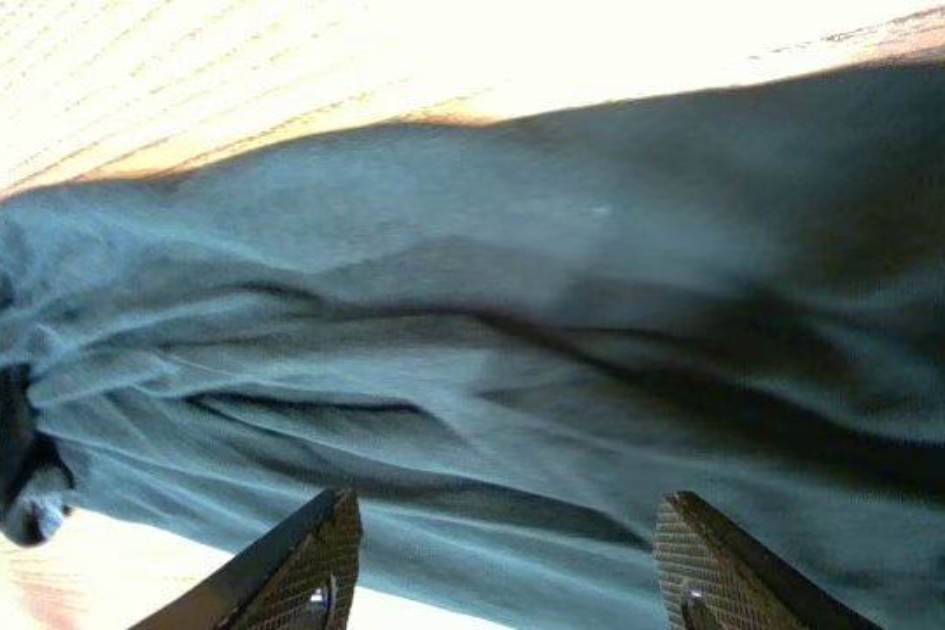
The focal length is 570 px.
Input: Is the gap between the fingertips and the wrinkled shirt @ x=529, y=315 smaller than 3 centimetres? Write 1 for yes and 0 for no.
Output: 0
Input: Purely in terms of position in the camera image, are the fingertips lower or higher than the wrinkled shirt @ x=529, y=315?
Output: lower
